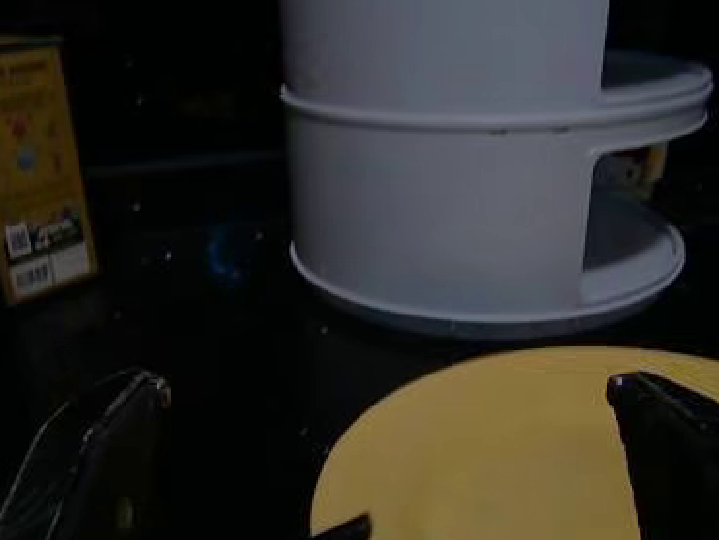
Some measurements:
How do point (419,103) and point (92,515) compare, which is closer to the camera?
Point (92,515)
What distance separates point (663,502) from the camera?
94 mm
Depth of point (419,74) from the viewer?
363 mm
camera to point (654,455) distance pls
98 mm
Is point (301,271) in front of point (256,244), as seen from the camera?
Yes
